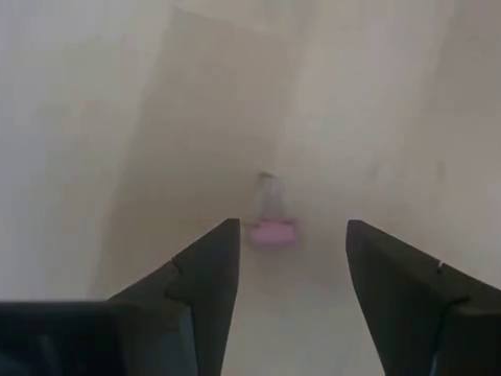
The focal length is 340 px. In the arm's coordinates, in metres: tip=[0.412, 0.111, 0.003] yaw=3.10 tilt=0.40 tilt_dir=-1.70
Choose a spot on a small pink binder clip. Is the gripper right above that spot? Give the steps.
Small pink binder clip: pixel (272, 234)
Spot straight below the gripper: (291, 243)
Offset right in the image ≈ -0.006 m
Offset up in the image ≈ 0.003 m
Image right, in the arm's axes = (cos(yaw), sin(yaw)) = (cos(3.10), sin(3.10)) = (-0.999, 0.042)
Image up, in the arm's axes = (-sin(yaw), cos(yaw)) = (-0.042, -0.999)
Move = offset right × image right + offset up × image up = -0.006 × (-0.999, 0.042) + 0.003 × (-0.042, -0.999) = (0.006, -0.003) m
Goal = tip + move = (0.412, 0.111) + (0.006, -0.003) = (0.418, 0.108) m
Distance to move = √(0.006² + (-0.003)²) = 0.007 m
Lined up (within 0.02 m)? 0.007 < 0.02, so yes
